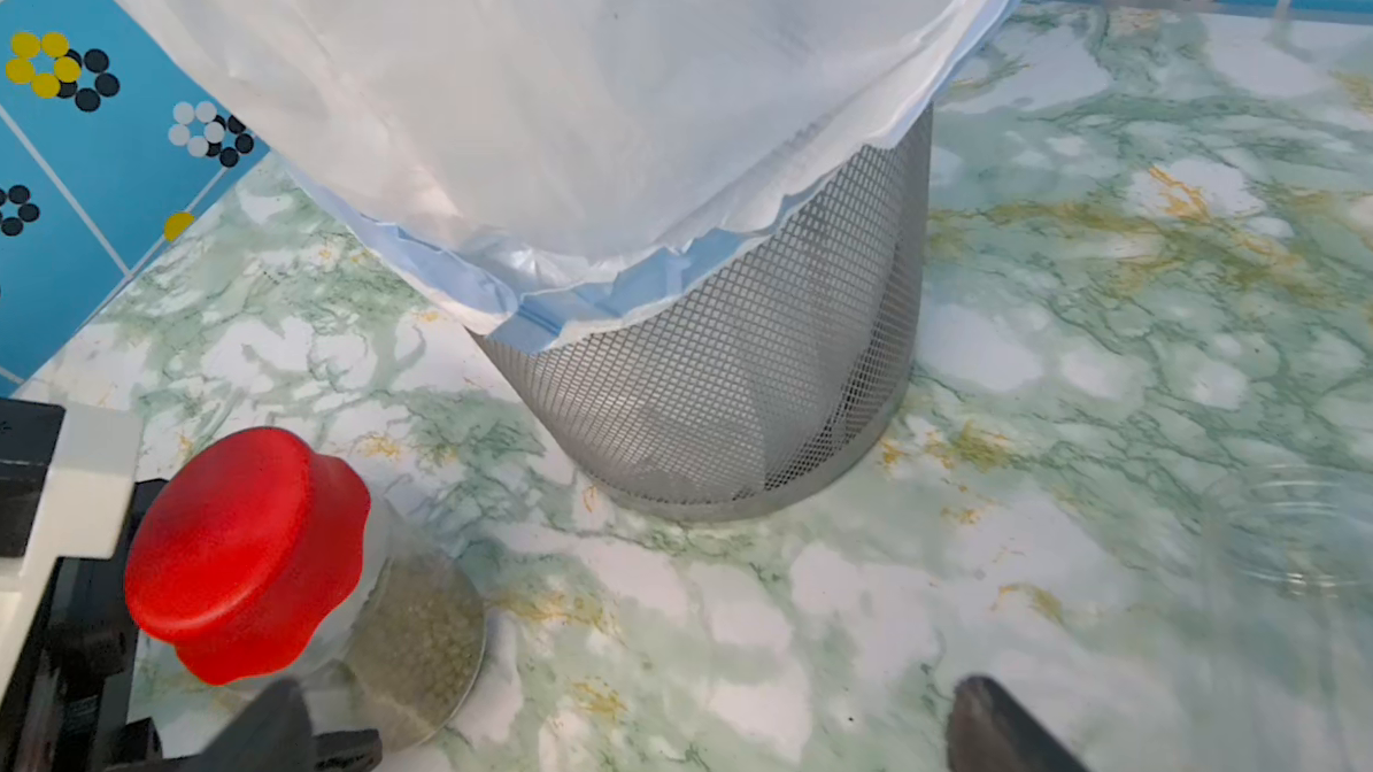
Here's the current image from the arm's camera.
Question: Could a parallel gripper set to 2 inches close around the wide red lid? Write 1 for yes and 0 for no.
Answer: 0

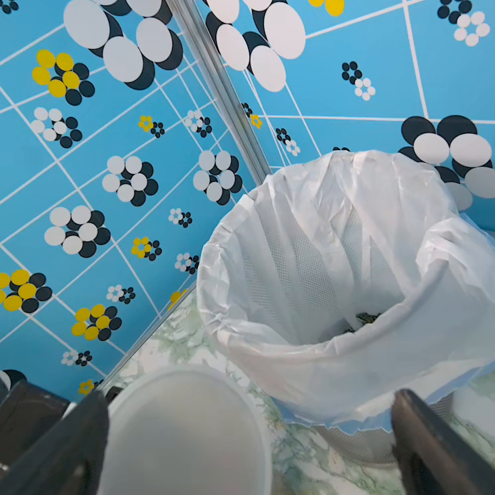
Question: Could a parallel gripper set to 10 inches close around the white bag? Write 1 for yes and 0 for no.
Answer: 1

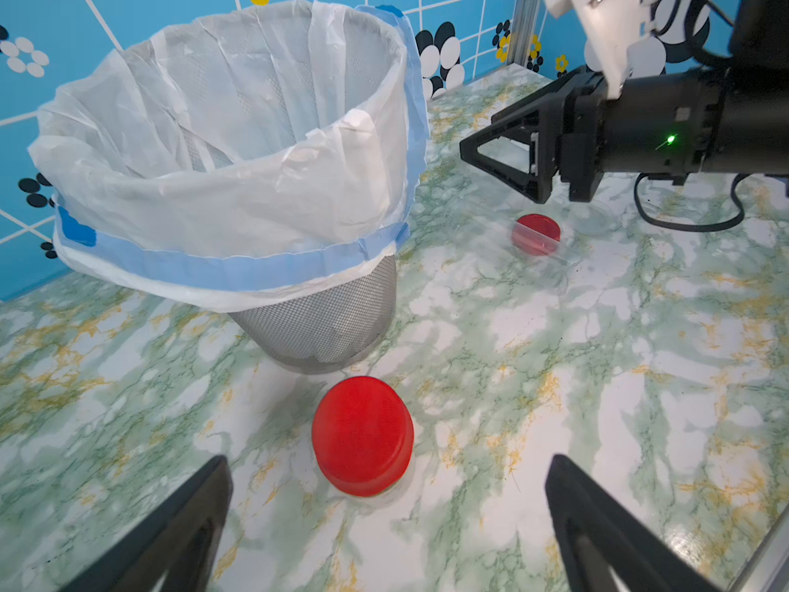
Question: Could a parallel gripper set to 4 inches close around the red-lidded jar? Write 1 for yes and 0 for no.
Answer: 1

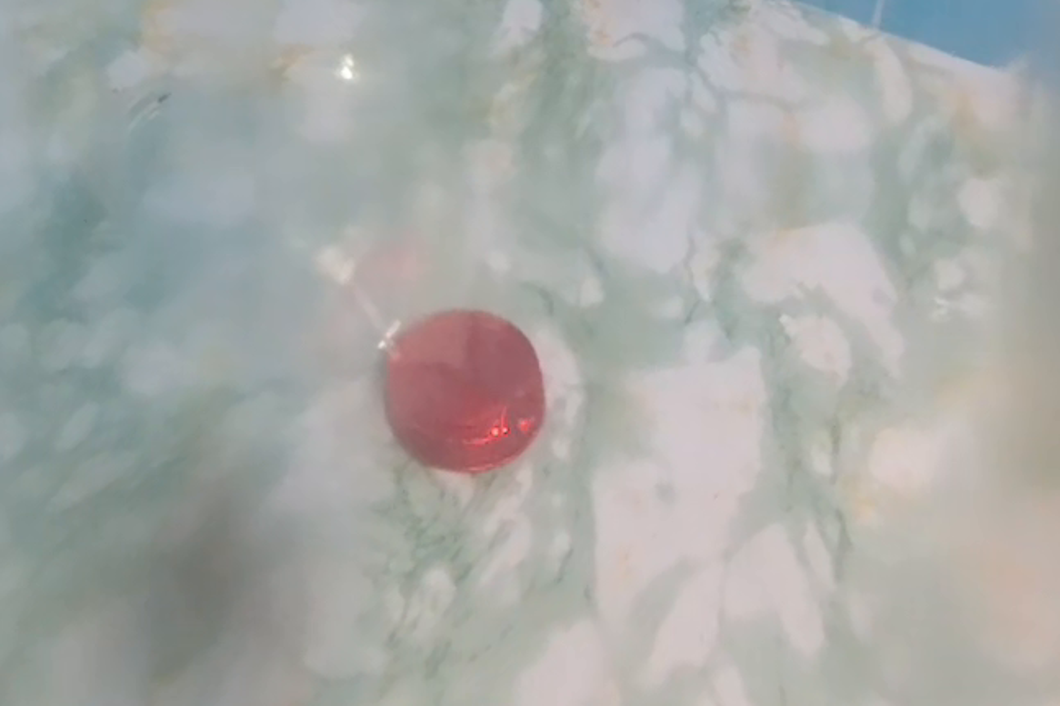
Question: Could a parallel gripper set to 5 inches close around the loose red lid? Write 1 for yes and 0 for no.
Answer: 1

